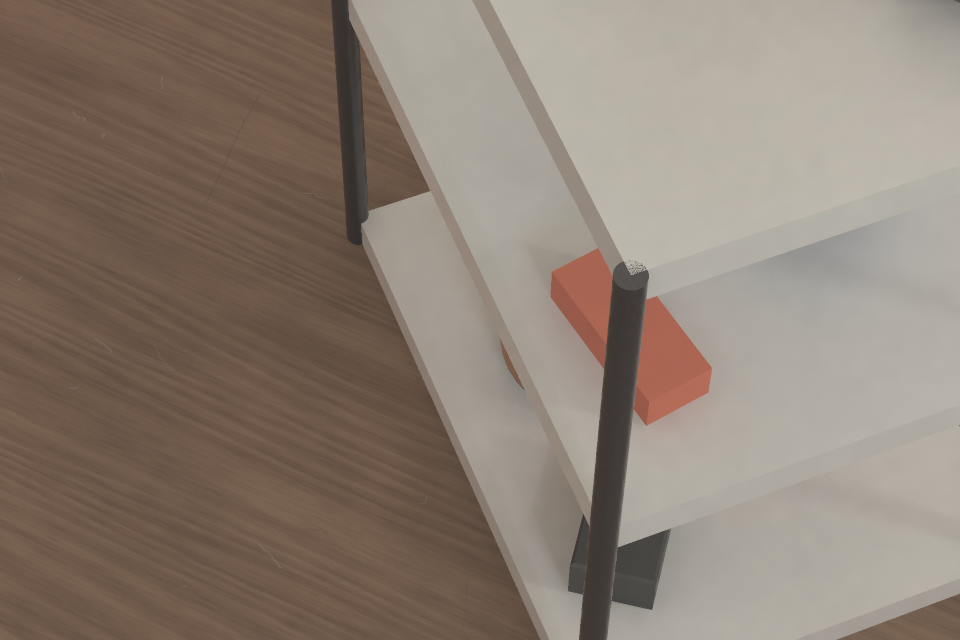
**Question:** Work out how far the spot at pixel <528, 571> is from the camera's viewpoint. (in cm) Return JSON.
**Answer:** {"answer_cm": 92.5}

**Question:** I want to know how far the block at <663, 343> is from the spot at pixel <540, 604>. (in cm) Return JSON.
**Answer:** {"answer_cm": 16.2}

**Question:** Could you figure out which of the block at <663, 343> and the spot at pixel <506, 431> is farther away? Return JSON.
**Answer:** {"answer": "spot at pixel <506, 431>"}

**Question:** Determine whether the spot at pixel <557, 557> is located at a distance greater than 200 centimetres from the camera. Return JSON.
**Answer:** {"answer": false}

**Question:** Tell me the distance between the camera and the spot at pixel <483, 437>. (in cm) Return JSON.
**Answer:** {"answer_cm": 95.4}

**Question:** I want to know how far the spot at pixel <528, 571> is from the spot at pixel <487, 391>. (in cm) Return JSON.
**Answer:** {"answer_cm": 7.8}

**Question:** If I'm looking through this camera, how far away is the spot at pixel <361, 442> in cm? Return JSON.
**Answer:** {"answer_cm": 97.0}

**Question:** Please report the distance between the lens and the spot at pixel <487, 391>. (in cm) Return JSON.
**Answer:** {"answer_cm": 96.5}

